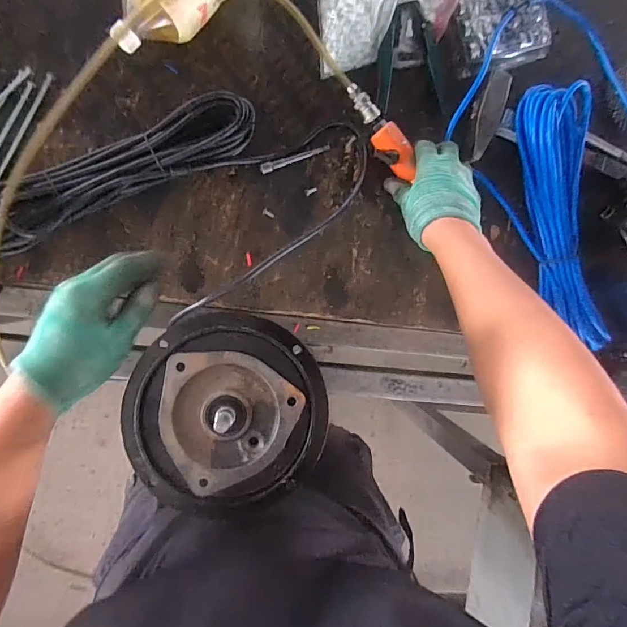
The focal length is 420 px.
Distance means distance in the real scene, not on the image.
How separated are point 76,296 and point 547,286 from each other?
23.41 inches

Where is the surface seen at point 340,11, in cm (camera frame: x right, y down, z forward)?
(3.5, -38.3, 51.2)

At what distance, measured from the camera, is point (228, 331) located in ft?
1.017

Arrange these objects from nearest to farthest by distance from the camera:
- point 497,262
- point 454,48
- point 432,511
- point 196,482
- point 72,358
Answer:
point 196,482, point 72,358, point 497,262, point 454,48, point 432,511

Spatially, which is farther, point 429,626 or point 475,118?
point 475,118

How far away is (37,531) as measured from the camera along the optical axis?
1.295 m

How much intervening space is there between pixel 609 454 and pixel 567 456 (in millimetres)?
25

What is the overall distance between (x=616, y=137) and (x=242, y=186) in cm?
57.3

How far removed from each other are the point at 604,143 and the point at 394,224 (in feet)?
1.196

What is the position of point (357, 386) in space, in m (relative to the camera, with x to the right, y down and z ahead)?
(0.061, 0.100, 0.589)

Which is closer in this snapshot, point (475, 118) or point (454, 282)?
point (454, 282)

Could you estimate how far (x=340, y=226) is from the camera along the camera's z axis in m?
0.565

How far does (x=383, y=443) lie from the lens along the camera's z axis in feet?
4.918

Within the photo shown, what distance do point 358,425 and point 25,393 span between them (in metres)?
1.261

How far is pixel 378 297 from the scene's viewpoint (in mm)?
581

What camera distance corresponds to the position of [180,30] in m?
0.478

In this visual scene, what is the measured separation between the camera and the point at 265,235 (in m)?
0.552

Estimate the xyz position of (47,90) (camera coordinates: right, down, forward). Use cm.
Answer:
(-32.5, -27.3, 49.8)

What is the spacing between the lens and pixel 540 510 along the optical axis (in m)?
0.283

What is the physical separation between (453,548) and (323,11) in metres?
1.672

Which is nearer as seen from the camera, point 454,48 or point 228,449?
point 228,449

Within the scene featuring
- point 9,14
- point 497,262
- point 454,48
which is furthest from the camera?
point 454,48

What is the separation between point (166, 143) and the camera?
0.482 meters
